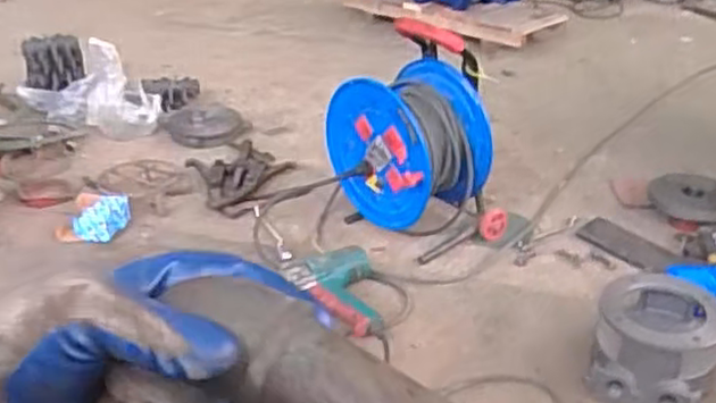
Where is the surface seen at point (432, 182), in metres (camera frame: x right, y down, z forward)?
(0.145, -0.037, 1.551)

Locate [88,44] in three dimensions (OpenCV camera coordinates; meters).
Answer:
(-0.700, -0.406, 2.162)

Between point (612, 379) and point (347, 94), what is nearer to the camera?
point (612, 379)

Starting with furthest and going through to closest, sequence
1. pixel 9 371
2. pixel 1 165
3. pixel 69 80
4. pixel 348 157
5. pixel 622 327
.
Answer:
pixel 69 80 > pixel 1 165 > pixel 348 157 > pixel 622 327 > pixel 9 371

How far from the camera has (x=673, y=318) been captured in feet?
4.24

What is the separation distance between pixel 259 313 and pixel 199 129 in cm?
173.4

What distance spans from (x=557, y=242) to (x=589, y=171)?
16.91 inches

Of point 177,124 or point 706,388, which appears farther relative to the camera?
point 177,124

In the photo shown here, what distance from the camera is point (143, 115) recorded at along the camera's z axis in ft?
6.88

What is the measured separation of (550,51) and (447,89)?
130.8 centimetres

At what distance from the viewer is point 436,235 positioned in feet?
5.40

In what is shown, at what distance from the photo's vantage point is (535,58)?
8.935ft

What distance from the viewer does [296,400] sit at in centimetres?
34.5

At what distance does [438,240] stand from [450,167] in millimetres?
180

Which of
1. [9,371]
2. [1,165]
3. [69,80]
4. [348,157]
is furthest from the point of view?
[69,80]

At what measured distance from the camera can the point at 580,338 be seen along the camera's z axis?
132.0cm

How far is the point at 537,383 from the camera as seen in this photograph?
4.022 ft

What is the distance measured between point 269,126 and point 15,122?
0.63 m

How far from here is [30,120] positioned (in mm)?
2071

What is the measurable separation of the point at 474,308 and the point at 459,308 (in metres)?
0.03

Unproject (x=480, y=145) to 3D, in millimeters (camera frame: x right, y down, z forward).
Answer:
(249, -112, 1629)

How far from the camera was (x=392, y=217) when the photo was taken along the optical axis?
1.58 meters
